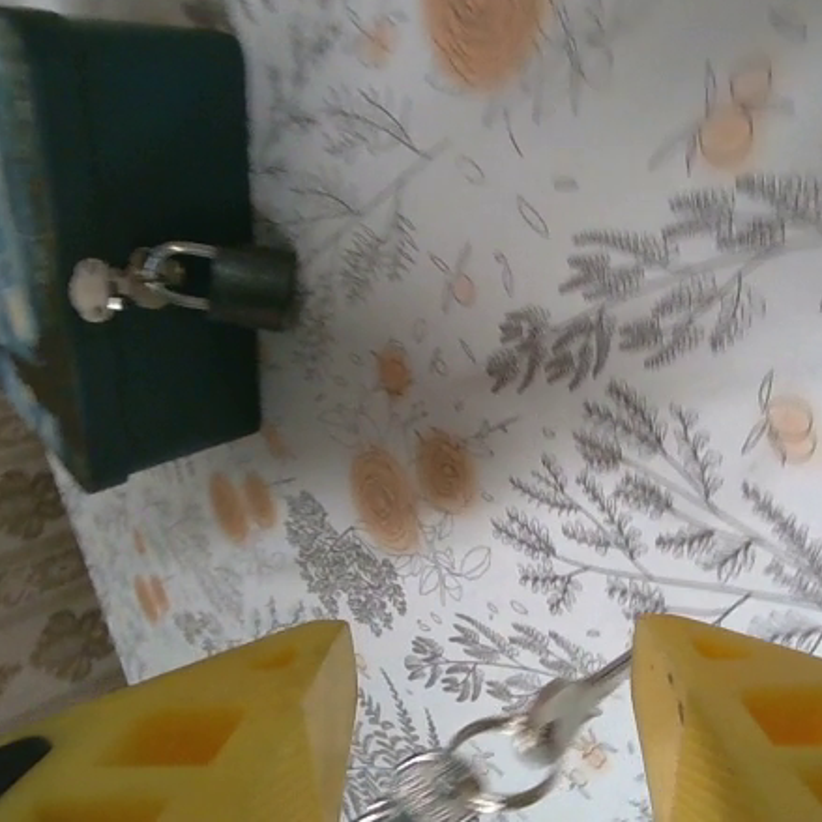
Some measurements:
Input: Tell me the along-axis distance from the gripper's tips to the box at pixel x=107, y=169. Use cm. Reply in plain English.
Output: For the fingertips to be even with the box at pixel x=107, y=169, the arm must advance 18.0 centimeters.
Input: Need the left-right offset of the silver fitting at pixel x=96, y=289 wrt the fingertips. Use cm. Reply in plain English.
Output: To line the gripper up with the silver fitting at pixel x=96, y=289, it needs to move 13.4 centimeters left.
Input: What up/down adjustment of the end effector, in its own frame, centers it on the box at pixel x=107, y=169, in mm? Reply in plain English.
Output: The TCP, moving up or down in the gripper's frame to center on the box at pixel x=107, y=169, needs to go 30 millimeters up.
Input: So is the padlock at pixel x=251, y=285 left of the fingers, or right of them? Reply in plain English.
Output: The padlock at pixel x=251, y=285 lies to the gripper's left.
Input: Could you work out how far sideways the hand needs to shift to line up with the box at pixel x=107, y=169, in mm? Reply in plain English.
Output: Centering the tool tip on the box at pixel x=107, y=169 calls for a sideways translation of 126 millimeters left.
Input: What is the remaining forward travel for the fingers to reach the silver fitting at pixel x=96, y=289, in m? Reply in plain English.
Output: The along-axis distance from the fingertips to the silver fitting at pixel x=96, y=289 works out to 0.171 meters.
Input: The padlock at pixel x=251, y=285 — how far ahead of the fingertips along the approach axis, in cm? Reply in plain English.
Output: The approach-axis offset between the TCP and the padlock at pixel x=251, y=285 is 18.5 centimeters.
